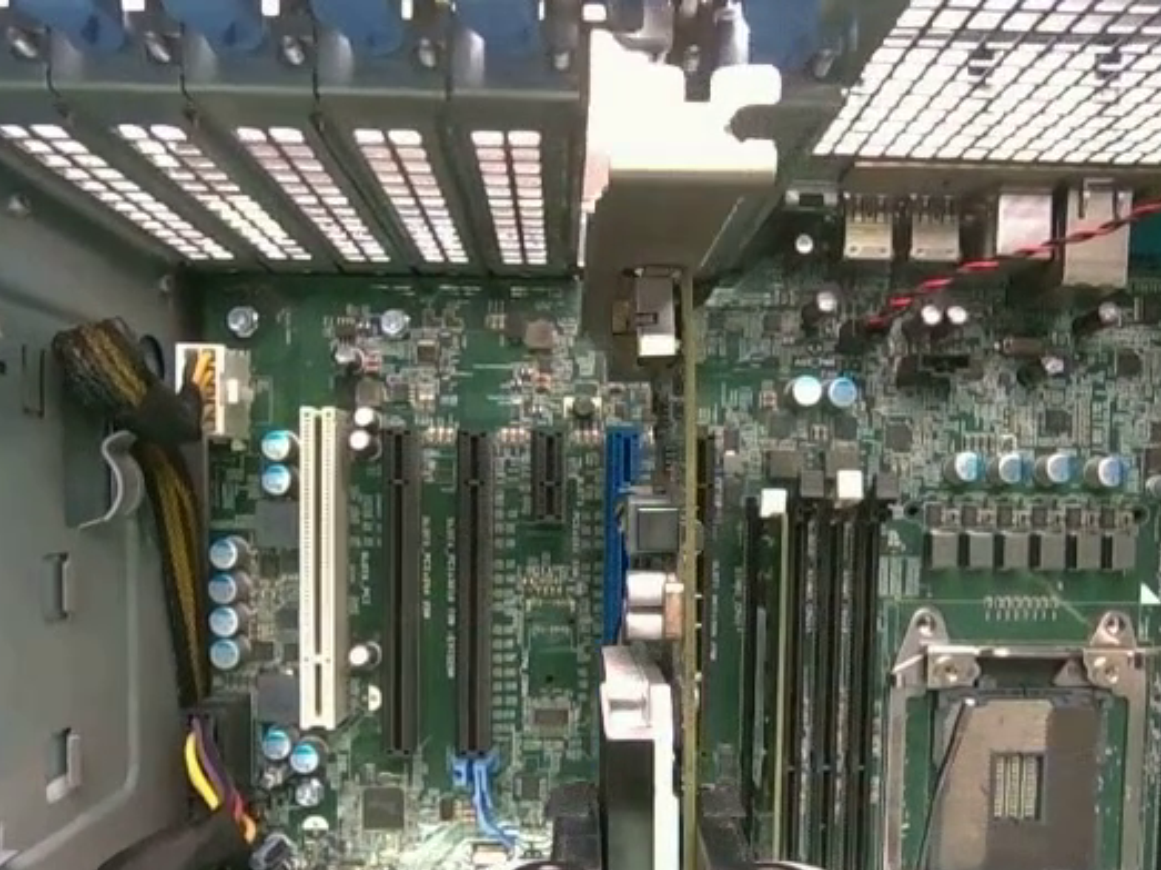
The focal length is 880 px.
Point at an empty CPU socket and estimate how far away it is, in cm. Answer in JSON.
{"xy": [1017, 764], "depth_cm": 25.2}
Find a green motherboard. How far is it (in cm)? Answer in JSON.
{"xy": [509, 733], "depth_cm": 24.8}
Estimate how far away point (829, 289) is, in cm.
24.5
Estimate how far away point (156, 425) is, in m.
0.18
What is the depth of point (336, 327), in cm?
24.0
